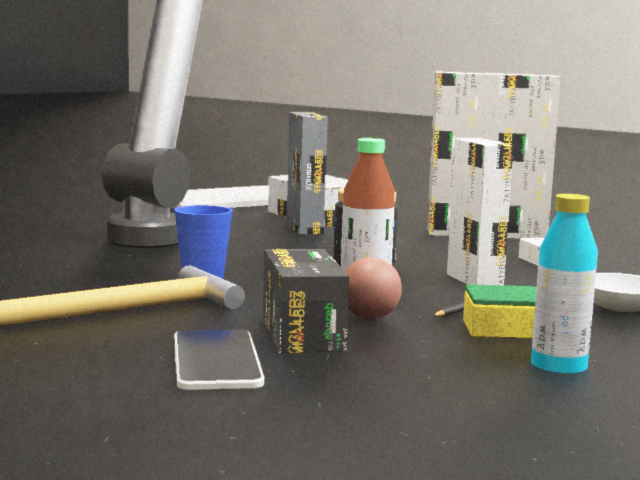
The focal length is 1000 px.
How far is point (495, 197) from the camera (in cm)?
120.9
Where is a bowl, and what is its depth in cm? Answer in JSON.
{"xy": [616, 298], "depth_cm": 111.8}
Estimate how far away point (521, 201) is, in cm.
155.0
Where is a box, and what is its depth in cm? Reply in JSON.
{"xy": [503, 120], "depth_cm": 152.6}
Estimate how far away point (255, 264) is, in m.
1.325
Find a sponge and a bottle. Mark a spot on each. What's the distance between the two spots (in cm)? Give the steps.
Sponge: pixel (500, 311), depth ≈ 101.8 cm
Bottle: pixel (368, 207), depth ≈ 111.3 cm
Offset in the image plane ≈ 17.0 cm
Depth offset = 111.3 − 101.8 = 9.5 cm
Straight-line distance = √(offset in the image plane² + depth offset²) = √(17.0² + 9.5²) = 19.5 cm
